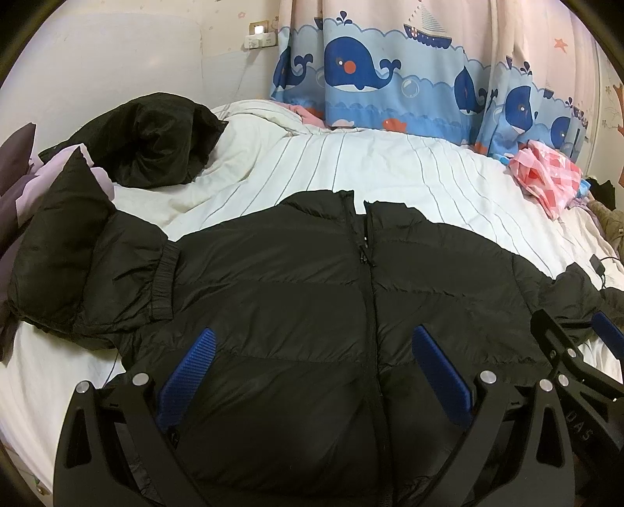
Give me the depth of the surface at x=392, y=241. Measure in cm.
Looks like 33.4 centimetres.
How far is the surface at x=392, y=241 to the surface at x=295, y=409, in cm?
26.2 centimetres
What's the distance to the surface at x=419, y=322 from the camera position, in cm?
I'd estimate 21.9 centimetres.
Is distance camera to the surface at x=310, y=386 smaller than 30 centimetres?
yes
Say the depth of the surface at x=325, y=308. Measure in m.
The camera is 0.229 metres from the surface at x=325, y=308.
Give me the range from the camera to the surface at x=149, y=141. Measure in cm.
29.3 centimetres from the camera.
